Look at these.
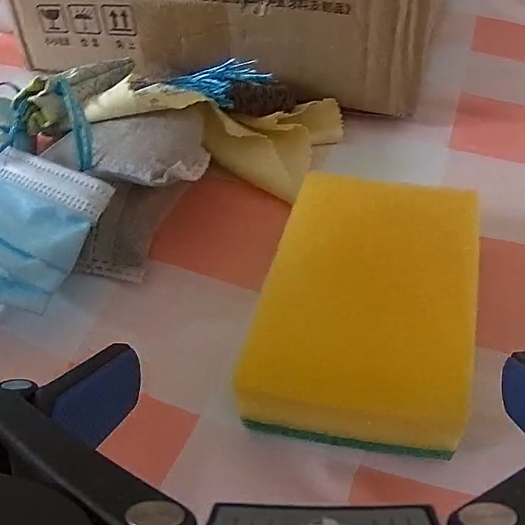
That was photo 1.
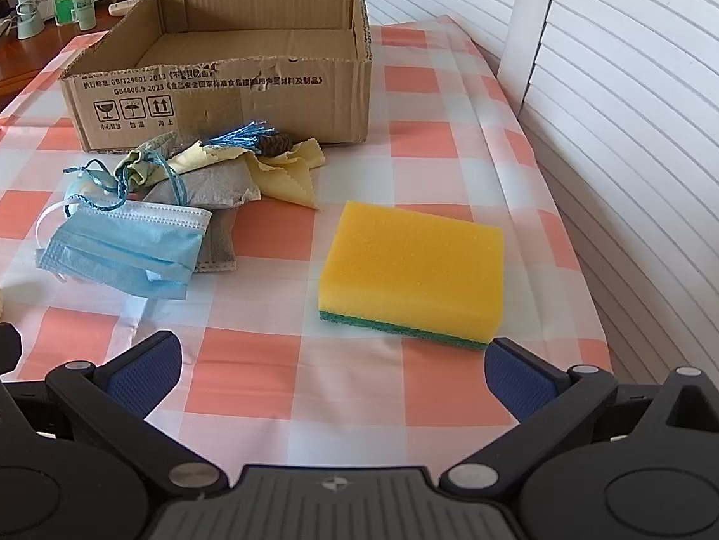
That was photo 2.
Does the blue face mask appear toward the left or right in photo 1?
left
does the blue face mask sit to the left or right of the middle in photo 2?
left
